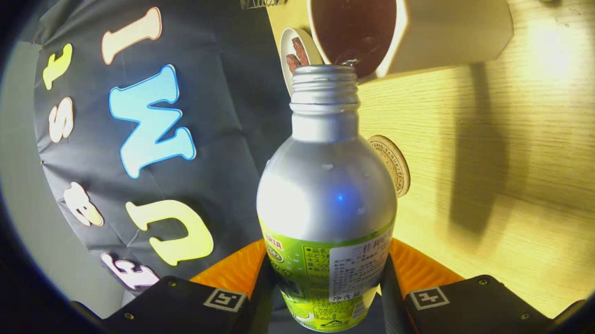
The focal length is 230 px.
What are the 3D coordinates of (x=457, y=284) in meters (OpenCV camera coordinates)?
(0.063, 0.059, 0.065)

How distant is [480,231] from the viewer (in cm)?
20.7

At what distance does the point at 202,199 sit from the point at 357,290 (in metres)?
0.721

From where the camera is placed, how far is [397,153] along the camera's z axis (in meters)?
0.308

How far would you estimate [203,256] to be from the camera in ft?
2.514

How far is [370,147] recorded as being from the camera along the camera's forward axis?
92 mm

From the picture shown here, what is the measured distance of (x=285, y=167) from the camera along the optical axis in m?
0.087

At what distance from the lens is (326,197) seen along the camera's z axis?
79 mm

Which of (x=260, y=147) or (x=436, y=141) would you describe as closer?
(x=436, y=141)

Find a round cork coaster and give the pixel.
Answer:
(393, 164)

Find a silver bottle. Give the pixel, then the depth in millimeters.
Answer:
(325, 188), 80 millimeters

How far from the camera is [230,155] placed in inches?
28.19

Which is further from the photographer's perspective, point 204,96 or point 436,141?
point 204,96

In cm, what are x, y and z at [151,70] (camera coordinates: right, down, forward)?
(-52.8, -36.2, 61.0)

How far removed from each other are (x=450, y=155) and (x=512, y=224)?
124 millimetres

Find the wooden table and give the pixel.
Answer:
(538, 167)

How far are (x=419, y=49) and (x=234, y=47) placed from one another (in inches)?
28.83

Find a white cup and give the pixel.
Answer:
(447, 20)

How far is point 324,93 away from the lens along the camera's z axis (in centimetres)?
7.8

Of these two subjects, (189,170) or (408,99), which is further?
(189,170)

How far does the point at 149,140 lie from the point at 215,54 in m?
0.397
